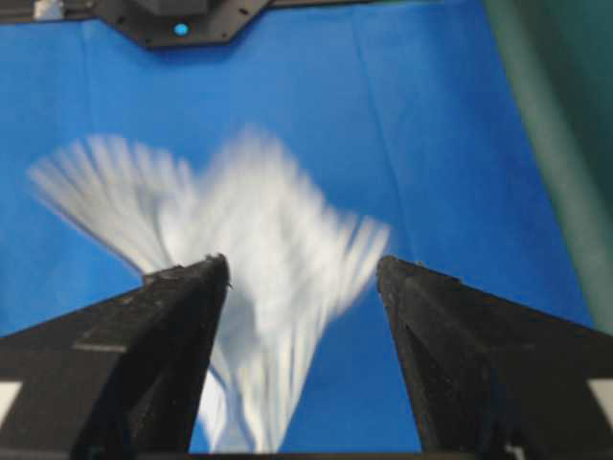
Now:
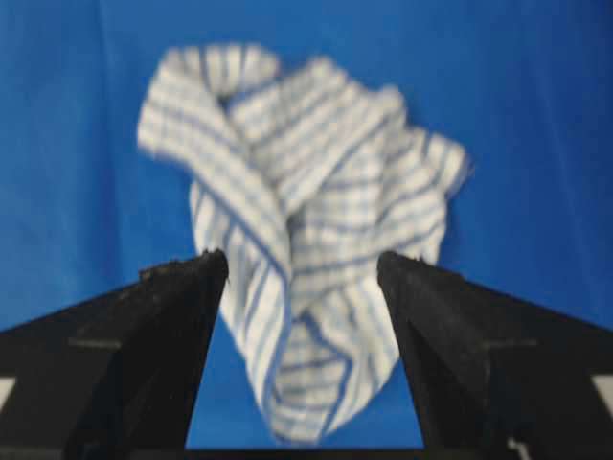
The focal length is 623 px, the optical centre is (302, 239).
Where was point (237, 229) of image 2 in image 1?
hidden
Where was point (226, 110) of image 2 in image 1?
hidden
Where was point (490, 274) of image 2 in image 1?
[365, 373]
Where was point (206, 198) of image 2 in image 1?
hidden
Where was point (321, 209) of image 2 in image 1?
[246, 335]
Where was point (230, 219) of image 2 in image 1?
hidden
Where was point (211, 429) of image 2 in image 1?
out of view
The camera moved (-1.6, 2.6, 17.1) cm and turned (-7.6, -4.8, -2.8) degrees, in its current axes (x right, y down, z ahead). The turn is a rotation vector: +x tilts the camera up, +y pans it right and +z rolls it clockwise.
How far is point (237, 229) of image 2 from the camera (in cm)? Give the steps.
Same point in image 1: hidden, so can't triangulate
Estimated depth ≈ 35.2 cm
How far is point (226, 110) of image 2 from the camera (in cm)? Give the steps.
Same point in image 1: hidden, so can't triangulate
Estimated depth ≈ 37.8 cm
